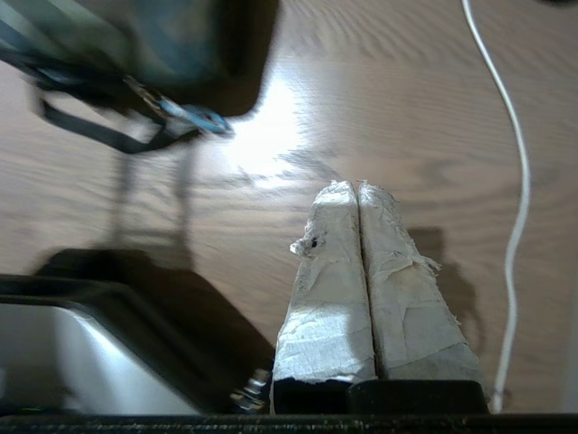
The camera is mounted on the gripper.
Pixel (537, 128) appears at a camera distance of 20.5 in.
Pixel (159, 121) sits 22.1 in from the camera.
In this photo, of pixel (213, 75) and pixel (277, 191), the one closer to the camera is pixel (213, 75).
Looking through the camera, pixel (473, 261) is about 21.6 in away.
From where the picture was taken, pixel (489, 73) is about 20.4 in away.
